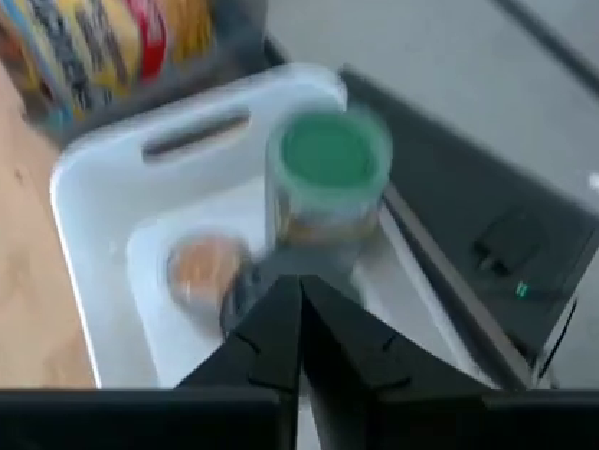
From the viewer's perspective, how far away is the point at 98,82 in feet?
0.846

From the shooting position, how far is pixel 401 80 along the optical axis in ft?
4.632

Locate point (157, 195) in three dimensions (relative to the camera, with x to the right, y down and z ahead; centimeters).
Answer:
(-7.8, -1.6, 25.0)

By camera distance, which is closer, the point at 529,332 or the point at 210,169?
the point at 210,169

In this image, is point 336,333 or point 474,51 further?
point 474,51

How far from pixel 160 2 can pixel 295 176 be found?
0.494 ft

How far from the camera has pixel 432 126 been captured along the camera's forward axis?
29.31 inches

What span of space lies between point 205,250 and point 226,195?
77 millimetres

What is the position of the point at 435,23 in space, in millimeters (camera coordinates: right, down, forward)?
(426, -638, 1513)

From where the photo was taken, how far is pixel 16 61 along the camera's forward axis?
0.245m

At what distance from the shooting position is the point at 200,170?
0.812 feet

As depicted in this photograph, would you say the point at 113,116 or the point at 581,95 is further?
the point at 581,95

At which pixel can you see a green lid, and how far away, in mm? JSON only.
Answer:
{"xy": [331, 168], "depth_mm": 167}

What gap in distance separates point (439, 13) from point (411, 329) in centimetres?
154.5

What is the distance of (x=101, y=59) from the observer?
9.71 inches

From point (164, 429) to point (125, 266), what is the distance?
9.45 inches

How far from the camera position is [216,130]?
23.3 centimetres

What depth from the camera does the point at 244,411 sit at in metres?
0.035
